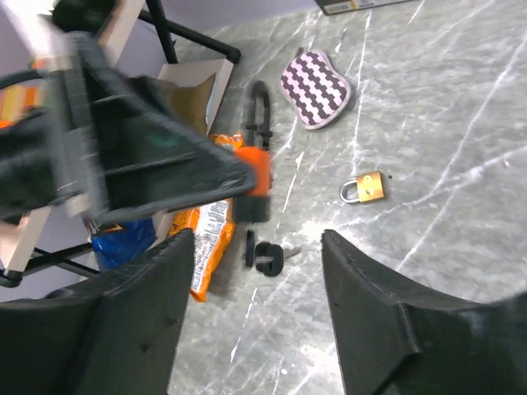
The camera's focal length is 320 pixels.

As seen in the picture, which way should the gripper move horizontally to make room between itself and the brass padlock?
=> left
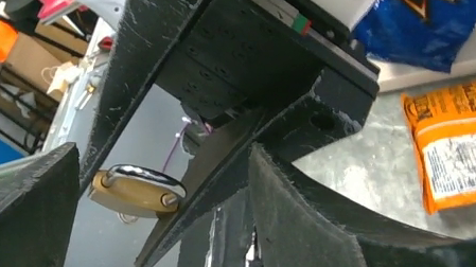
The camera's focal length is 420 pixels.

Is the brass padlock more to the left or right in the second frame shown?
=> left
